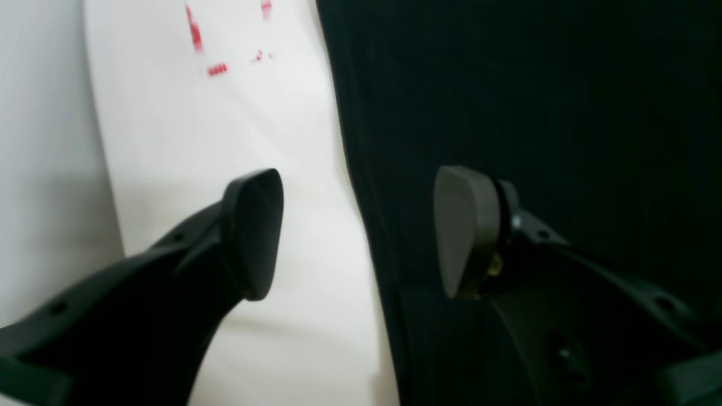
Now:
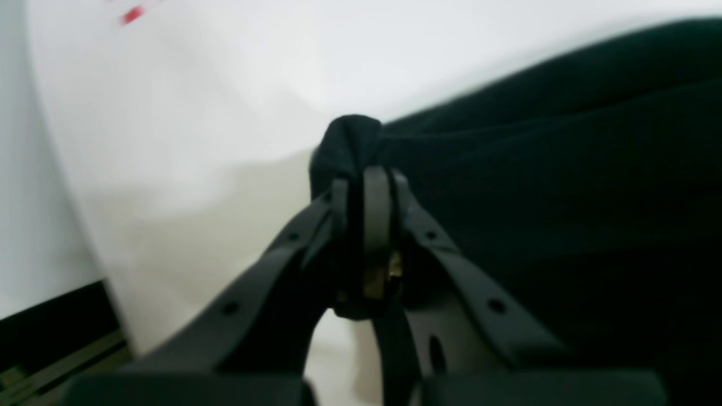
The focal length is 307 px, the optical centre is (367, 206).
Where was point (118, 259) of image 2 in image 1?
hidden
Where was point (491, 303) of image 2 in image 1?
on the gripper
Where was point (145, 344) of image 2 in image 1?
hidden
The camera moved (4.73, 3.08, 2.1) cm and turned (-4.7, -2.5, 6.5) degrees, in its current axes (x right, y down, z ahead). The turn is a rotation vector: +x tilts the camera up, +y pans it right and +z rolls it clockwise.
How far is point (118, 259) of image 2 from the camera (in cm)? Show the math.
In image 1: hidden, so can't triangulate
Estimated depth ~ 30.9 cm
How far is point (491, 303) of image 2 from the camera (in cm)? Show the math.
In image 1: it moves with the camera, so can't triangulate
Estimated depth ~ 6.4 cm
